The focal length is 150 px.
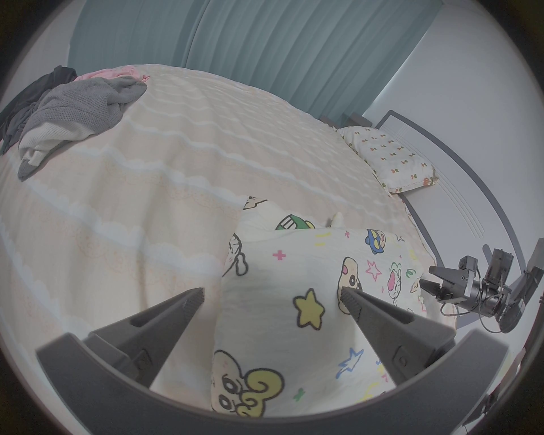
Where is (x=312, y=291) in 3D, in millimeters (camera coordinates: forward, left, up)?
(82, -25, -45)

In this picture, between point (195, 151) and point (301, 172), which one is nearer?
point (195, 151)

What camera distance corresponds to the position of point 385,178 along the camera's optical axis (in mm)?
590

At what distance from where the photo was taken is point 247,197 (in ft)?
0.526

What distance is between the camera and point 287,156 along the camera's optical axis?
0.270m

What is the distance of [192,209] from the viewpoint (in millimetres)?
121

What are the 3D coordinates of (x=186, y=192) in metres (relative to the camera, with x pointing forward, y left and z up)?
(0.127, 0.081, 0.024)

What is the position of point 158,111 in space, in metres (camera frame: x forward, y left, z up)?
(0.191, 0.206, 0.196)

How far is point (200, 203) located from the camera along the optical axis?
0.423 feet

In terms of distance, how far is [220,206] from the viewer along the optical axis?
13.7 centimetres

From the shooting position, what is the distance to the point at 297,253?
97mm

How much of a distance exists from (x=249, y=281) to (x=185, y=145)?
18.6 cm

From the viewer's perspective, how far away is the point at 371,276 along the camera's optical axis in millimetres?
123

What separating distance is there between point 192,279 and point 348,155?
0.726m

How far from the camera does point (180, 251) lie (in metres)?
0.098

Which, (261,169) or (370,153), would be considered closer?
(261,169)

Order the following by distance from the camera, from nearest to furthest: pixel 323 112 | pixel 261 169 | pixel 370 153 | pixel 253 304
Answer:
1. pixel 253 304
2. pixel 261 169
3. pixel 370 153
4. pixel 323 112

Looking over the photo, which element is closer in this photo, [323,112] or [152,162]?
[152,162]

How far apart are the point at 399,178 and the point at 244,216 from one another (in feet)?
2.689

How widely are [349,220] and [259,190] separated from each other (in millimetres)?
164

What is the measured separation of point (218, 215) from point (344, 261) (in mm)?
118

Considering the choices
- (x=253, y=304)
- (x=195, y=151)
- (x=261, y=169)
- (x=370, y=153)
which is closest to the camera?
(x=253, y=304)

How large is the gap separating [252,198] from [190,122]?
196mm
